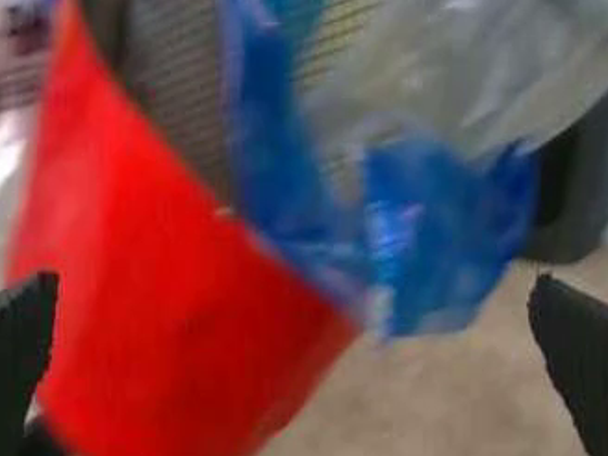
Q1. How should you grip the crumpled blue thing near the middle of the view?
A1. Pinch a loose fold gently

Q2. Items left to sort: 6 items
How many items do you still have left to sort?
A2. 6 items

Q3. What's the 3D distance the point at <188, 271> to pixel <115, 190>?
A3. about 3.6 centimetres

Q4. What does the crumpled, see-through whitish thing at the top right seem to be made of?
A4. Thin, clear plastic

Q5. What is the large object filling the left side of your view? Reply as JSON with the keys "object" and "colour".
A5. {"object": "smooth sheet-like item, possibly a bag or packet", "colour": "red"}

